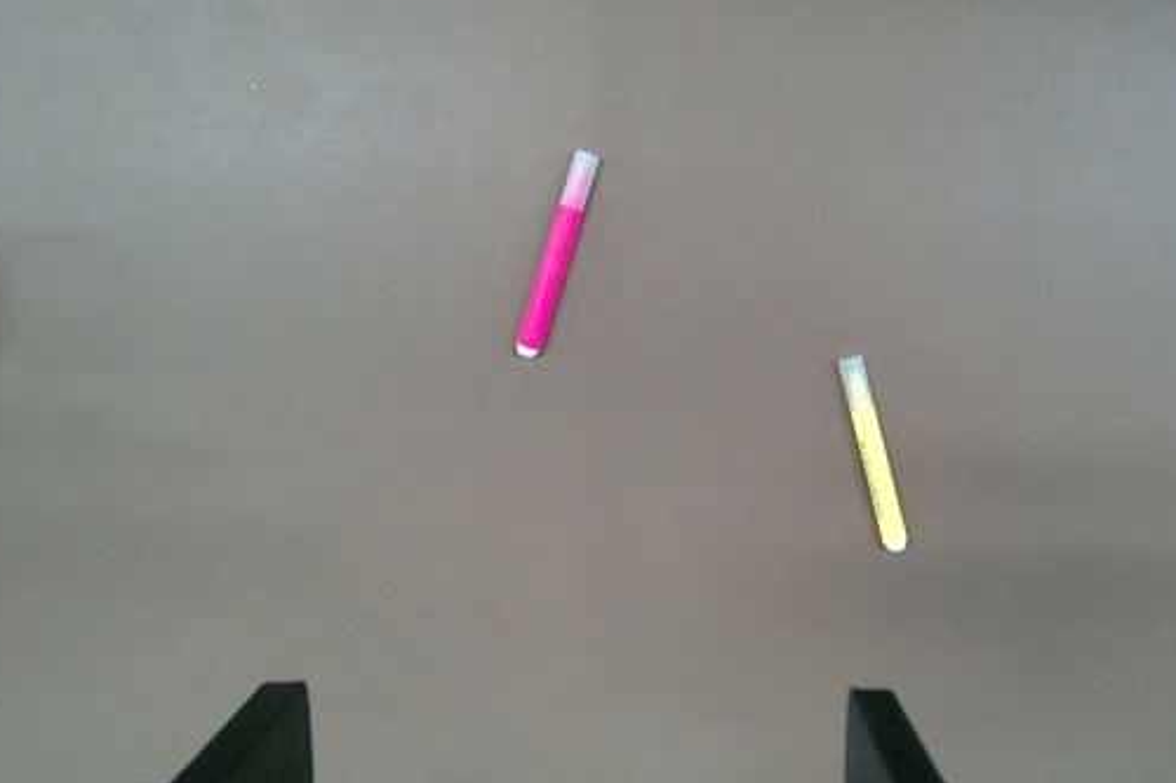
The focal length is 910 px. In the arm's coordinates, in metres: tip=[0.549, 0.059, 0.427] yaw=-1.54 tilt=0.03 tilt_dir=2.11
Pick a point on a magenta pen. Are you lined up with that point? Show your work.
Magenta pen: pixel (535, 328)
Where the gripper would land: (644, 381)
Error right in the picture ≈ -0.068 m
Error up in the picture ≈ 0.037 m
Picture right, in the arm's axes = (cos(yaw), sin(yaw)) = (cos(-1.54), sin(-1.54)) = (0.031, -1.000)
Picture up, in the arm's axes = (-sin(yaw), cos(yaw)) = (1.000, 0.031)
Move = error right * picture right + error up * picture up = -0.068 * (0.031, -1.000) + 0.037 * (1.000, 0.031) = (0.035, 0.069) m
New position = tip + move = (0.549, 0.059) + (0.035, 0.069) = (0.584, 0.128) m
Length of the move = sqrt(0.035^2 + 0.069^2) = 0.077 m
Lined up (within 0.02 m)? 0.077 >= 0.02, so no
